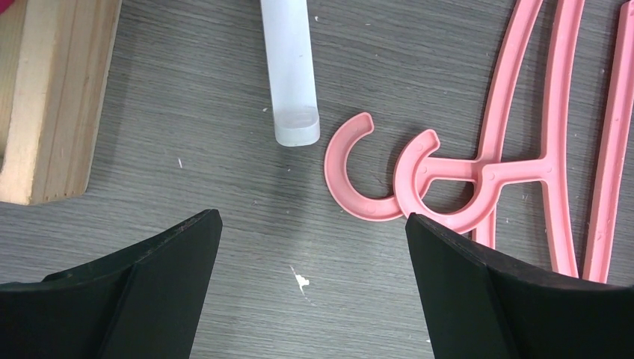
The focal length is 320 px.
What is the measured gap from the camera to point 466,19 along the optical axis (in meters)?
0.233

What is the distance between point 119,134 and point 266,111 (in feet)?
0.328

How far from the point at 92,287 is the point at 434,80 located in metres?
0.234

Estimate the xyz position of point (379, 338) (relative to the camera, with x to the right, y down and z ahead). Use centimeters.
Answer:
(4.8, 12.1, 24.9)

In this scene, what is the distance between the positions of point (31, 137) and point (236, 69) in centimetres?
12.1

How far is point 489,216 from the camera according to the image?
24.2 cm

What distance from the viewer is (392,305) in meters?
0.247

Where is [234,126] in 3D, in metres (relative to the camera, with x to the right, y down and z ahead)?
(-0.057, -0.039, 0.224)

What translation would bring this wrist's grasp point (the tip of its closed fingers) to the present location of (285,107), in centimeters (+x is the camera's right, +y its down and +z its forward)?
(-1.7, -6.5, 5.6)

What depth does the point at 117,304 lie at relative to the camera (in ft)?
0.243

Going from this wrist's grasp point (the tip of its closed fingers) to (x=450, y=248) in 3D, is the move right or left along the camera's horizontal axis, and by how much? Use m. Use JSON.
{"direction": "right", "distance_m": 0.044}

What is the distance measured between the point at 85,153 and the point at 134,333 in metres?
0.171

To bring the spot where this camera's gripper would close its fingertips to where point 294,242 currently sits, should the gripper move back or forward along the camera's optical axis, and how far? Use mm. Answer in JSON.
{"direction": "forward", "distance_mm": 86}

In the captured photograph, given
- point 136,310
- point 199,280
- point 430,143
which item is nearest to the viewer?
point 136,310

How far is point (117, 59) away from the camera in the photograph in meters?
0.212

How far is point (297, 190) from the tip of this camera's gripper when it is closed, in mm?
84

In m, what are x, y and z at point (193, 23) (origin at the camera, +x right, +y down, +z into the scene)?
(-0.083, -0.106, 0.215)

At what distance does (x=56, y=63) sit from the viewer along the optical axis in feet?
0.538

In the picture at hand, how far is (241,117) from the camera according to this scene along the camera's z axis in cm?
22.4

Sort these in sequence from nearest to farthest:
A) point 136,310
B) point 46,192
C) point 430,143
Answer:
point 136,310 < point 46,192 < point 430,143

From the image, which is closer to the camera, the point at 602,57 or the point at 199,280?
the point at 199,280

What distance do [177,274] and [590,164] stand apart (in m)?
0.304

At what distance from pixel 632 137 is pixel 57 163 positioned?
0.404 metres

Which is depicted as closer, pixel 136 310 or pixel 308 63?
pixel 136 310

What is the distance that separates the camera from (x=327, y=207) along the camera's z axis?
9.27 inches

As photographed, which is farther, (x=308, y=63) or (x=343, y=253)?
(x=343, y=253)

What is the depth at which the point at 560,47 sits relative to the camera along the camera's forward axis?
229mm
